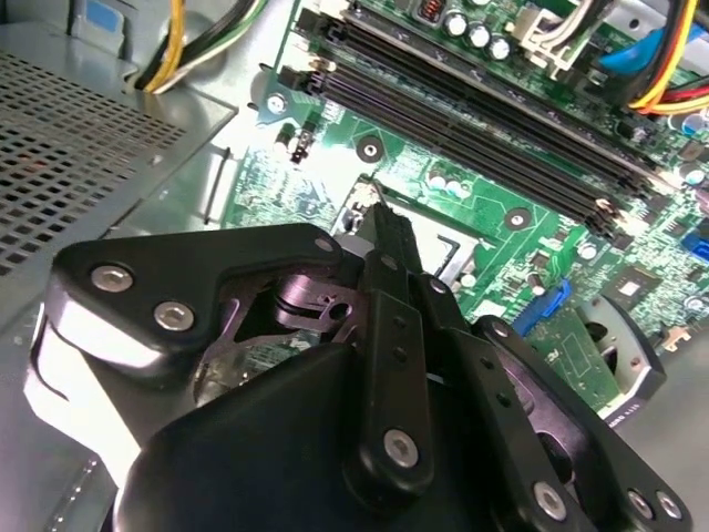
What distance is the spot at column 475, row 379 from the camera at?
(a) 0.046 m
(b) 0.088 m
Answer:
b
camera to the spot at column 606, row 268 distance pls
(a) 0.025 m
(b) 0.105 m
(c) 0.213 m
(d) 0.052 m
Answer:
c
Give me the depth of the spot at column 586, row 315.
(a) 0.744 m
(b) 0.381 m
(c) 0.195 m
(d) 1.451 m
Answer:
c
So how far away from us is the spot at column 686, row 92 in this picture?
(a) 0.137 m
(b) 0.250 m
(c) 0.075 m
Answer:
a
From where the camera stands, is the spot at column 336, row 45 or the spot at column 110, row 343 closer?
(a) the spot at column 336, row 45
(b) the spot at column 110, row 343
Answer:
b
